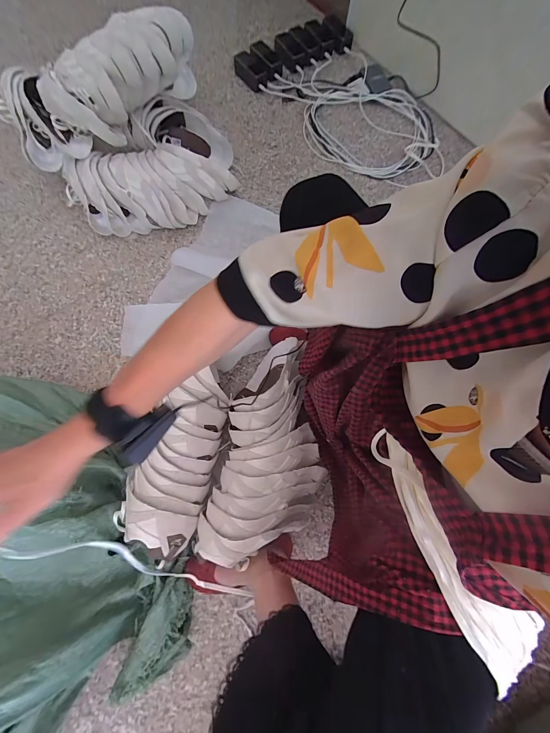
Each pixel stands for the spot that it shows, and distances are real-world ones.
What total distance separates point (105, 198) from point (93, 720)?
1.147 metres

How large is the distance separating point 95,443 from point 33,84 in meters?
0.961

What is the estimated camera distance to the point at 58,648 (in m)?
0.475

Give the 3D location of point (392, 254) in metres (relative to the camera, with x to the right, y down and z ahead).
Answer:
(0.083, -0.080, 0.211)

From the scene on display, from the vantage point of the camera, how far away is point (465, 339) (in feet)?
0.689

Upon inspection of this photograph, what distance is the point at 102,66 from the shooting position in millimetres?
655

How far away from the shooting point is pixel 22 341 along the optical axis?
76.3 centimetres

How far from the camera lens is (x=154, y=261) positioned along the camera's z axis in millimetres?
839

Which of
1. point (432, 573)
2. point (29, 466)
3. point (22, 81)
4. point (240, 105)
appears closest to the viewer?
point (29, 466)

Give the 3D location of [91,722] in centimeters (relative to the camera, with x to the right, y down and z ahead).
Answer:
(-34.8, 67.7, 56.6)

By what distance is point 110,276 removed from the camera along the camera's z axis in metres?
0.825

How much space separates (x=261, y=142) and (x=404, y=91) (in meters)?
0.529

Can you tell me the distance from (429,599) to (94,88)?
1.101m

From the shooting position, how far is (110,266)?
0.831m

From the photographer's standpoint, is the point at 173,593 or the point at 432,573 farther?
the point at 173,593

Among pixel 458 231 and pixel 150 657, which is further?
pixel 150 657

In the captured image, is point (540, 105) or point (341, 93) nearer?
point (540, 105)

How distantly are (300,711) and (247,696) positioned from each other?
68mm

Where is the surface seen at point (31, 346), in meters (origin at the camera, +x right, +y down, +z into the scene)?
(-0.623, -0.051, 0.761)

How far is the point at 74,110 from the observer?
709 mm

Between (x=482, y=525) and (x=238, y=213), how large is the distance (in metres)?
0.894

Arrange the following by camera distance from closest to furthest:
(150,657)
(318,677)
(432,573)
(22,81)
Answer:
1. (432,573)
2. (318,677)
3. (150,657)
4. (22,81)

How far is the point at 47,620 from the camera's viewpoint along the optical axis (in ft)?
1.630
